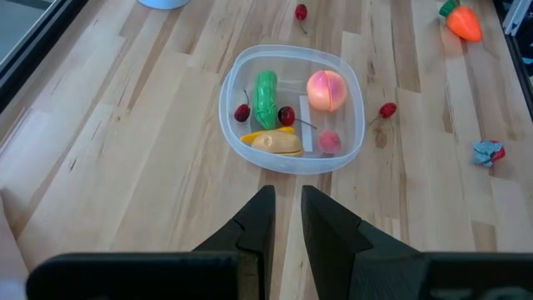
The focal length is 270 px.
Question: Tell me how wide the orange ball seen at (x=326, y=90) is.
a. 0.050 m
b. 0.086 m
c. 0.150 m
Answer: a

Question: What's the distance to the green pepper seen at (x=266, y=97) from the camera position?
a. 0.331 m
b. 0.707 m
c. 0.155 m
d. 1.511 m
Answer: a

